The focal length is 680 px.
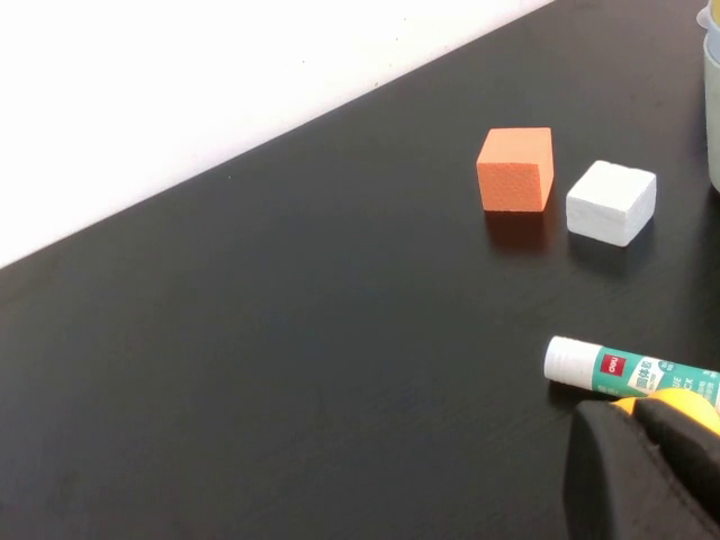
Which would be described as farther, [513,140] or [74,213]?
[74,213]

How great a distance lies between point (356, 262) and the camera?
41.2 cm

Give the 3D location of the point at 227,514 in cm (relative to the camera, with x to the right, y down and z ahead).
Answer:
(-5.9, 10.5, 30.4)

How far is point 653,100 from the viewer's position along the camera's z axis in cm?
45.9

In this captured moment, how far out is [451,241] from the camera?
40.4cm

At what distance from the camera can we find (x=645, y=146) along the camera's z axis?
1.388 feet

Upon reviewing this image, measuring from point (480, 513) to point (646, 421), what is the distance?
18.3 cm

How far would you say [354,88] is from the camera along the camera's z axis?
58.2 cm

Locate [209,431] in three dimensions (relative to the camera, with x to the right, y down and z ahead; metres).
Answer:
(-0.076, 0.077, 0.343)

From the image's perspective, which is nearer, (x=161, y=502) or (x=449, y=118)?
(x=161, y=502)

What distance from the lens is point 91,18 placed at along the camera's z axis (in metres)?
0.464

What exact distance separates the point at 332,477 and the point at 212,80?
0.340 m

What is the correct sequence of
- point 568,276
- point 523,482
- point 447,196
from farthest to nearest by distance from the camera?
1. point 447,196
2. point 568,276
3. point 523,482

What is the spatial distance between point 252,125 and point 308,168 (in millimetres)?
78

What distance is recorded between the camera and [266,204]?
49.0cm

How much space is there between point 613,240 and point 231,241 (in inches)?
9.61

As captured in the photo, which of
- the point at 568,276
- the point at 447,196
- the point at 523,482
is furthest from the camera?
the point at 447,196

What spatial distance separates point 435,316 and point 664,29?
12.94 inches

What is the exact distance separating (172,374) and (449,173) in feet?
0.717

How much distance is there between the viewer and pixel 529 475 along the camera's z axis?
280 millimetres

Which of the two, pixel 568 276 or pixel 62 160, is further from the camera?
pixel 62 160

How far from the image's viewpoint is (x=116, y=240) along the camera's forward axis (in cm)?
50.6

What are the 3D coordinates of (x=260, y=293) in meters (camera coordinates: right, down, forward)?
(-0.062, 0.010, 0.415)
